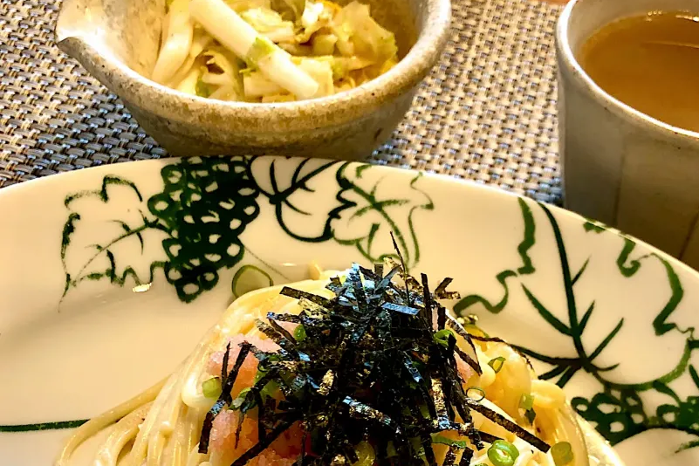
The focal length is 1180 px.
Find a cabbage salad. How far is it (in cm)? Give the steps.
Position in the image: (271, 46)
Opposite edges: (160, 48), (395, 44)
Size in the image = √((395 − 160)² + (48 − 44)²) = 235 px
Physical size ≈ 7.7 cm
Depth = focal length × physical size ÷ size in the image = 1180 × 7.7 ÷ 235 = 38.7 cm
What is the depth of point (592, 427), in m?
0.33
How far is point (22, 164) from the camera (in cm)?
38.6
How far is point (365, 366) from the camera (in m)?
0.27
